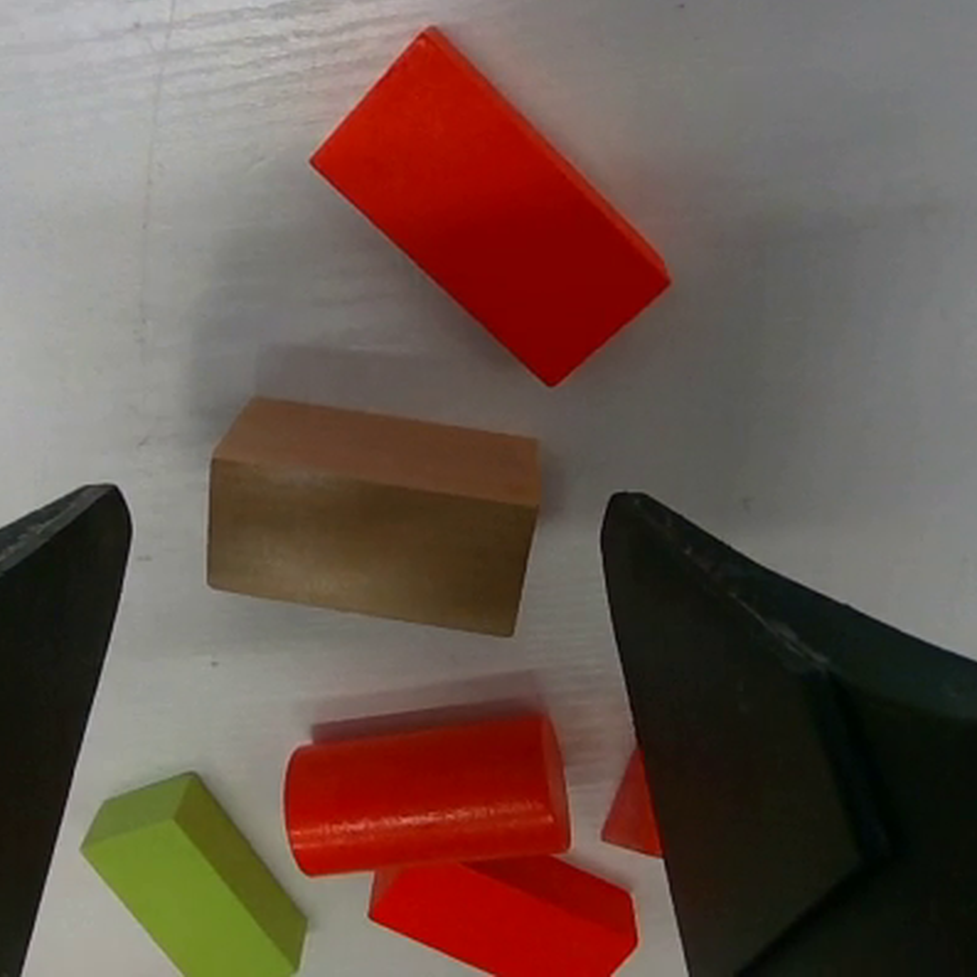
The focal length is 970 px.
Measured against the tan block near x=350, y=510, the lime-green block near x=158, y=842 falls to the left in the image.
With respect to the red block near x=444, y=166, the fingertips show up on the left side of the frame.
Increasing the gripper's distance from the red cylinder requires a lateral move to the left.
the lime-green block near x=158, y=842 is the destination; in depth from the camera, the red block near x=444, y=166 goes farther
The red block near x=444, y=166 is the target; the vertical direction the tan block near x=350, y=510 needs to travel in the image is up.
